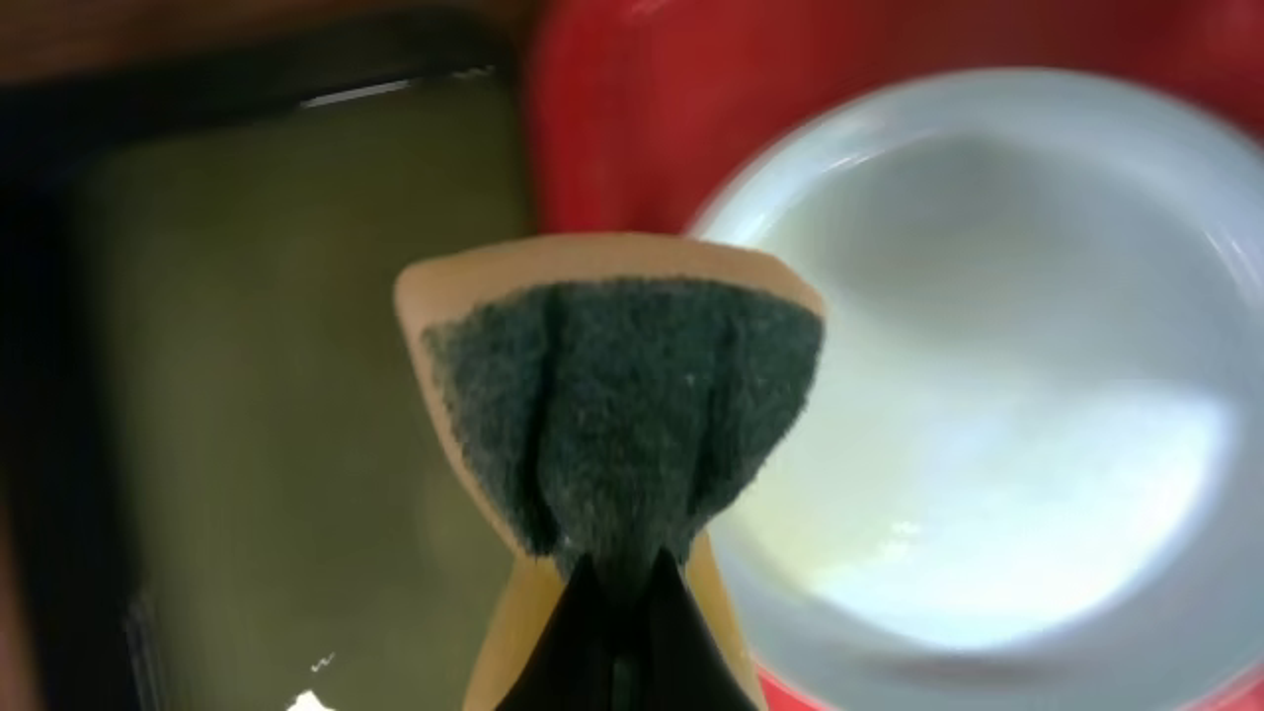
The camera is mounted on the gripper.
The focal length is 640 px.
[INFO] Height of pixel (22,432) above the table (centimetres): 2.3
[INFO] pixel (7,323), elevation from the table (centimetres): 2.1
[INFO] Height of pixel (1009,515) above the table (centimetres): 0.0
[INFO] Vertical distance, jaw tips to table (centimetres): 11.2
